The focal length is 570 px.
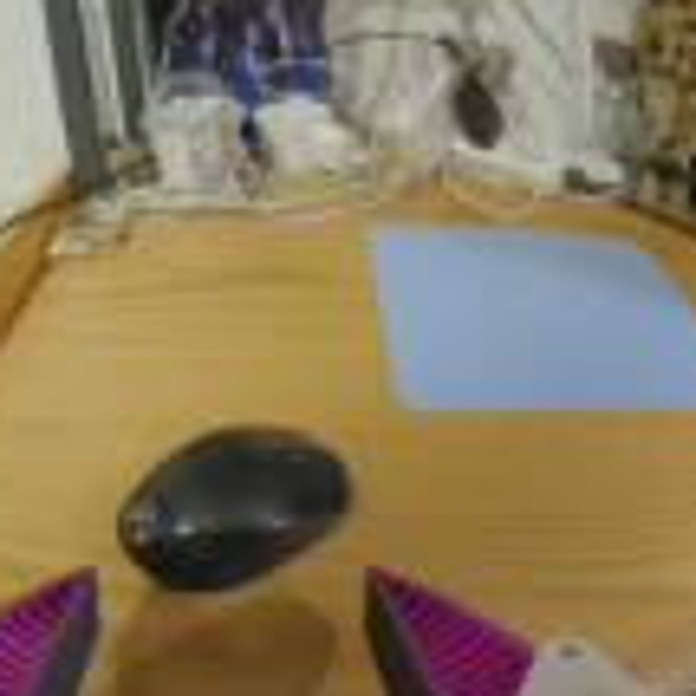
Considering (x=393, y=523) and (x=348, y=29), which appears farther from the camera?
(x=348, y=29)

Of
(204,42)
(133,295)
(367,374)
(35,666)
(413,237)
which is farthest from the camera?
(204,42)

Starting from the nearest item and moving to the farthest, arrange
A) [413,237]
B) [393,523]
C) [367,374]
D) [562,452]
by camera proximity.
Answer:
[393,523] < [562,452] < [367,374] < [413,237]

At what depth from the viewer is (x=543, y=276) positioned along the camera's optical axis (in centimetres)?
41.7

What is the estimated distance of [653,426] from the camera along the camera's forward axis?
0.983 feet

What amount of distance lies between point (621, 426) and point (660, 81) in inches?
18.59

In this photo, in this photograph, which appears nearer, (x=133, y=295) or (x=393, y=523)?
(x=393, y=523)

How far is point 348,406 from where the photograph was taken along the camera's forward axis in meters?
0.303

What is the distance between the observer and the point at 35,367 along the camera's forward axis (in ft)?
1.027

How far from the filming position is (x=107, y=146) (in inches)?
21.82

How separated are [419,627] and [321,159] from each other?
1.587 ft

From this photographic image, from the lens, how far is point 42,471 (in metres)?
0.252

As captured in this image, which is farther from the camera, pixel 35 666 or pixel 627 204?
pixel 627 204

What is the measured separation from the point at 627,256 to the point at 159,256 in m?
0.397

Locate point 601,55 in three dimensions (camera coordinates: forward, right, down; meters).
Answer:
(0.616, 0.355, -0.373)

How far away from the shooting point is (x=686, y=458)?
280 mm

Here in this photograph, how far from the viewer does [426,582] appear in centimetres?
22.5

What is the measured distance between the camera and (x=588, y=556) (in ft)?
0.770

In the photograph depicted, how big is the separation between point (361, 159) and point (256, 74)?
0.154 m

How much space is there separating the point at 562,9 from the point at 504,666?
72.1 cm

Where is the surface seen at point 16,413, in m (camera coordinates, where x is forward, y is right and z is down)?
(0.282, -0.186, 0.037)

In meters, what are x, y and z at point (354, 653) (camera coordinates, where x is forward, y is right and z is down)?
(0.198, 0.008, 0.117)

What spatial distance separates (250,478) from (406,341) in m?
0.157
